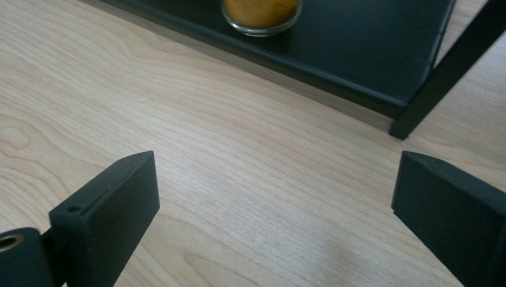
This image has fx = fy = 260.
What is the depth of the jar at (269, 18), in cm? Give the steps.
Actual span ≈ 5.1 cm
Edge pixels: (224, 18), (297, 18)
Span in pixels = 297 - 224 = 73 px
Depth = focal length * actual span / span in pixels = 260 * 5.1 / 73 = 18.2 cm
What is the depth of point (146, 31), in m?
0.20
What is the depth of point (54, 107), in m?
0.16
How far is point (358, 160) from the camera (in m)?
0.14
